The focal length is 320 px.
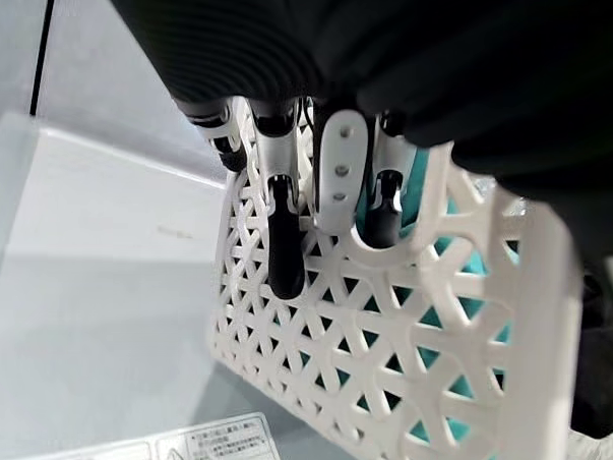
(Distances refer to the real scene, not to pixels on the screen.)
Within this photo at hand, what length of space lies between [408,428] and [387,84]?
4.16 inches

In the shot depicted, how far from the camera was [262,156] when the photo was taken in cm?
12.6

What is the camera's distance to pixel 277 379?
0.512ft

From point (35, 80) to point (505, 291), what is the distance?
543 mm

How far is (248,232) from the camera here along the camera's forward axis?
185 millimetres

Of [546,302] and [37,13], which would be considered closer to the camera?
[546,302]

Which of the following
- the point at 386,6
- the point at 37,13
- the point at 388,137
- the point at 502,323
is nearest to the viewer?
the point at 386,6

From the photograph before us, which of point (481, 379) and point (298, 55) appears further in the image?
point (481, 379)

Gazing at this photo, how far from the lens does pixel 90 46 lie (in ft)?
1.365

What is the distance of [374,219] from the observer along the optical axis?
0.133m

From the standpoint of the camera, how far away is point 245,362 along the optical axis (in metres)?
0.181

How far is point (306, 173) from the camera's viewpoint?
0.167m

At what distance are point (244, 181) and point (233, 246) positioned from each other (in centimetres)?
4.1

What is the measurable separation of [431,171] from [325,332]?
8.0 centimetres

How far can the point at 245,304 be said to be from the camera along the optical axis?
0.185 m

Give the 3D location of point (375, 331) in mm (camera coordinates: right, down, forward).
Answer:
(26, 39, 119)

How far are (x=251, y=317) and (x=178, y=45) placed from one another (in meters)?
0.142

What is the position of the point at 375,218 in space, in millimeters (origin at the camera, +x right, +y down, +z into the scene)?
(29, -5, 133)

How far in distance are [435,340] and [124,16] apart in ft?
0.380

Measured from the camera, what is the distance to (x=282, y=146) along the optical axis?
0.120m

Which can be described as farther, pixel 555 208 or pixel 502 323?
pixel 502 323

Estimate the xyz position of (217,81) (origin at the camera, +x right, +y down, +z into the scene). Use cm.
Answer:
(-2.1, -3.5, 7.9)

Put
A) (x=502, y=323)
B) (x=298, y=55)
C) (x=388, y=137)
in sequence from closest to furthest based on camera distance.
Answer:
(x=298, y=55), (x=502, y=323), (x=388, y=137)
